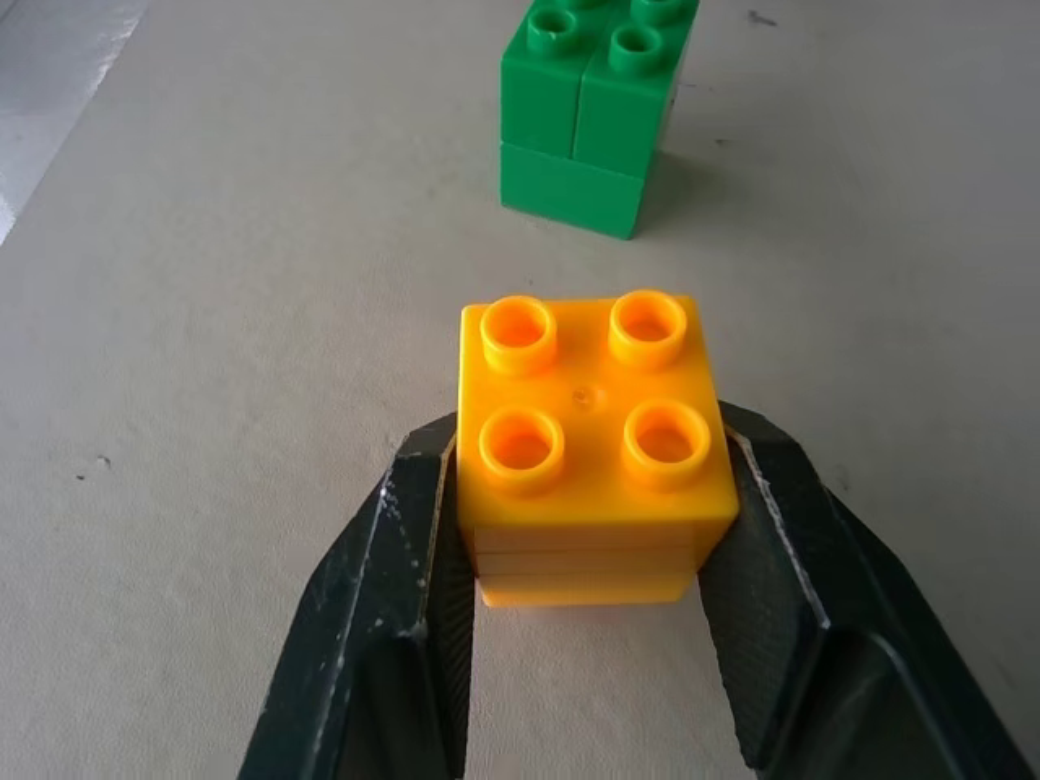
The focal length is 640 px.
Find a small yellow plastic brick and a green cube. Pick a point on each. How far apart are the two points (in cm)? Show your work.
Small yellow plastic brick: at (590, 447), depth ~ 7.8 cm
Green cube: at (629, 73), depth ~ 11.0 cm
Offset in the image plane ~ 6.3 cm
Depth offset = 11.0 - 7.8 = 3.2 cm
Total distance = sqrt(offset in the image plane**2 + depth offset**2) = sqrt(6.3**2 + 3.2**2) = 7.1 cm
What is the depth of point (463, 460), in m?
0.079
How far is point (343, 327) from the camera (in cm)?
12.7
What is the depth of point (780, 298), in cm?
12.9
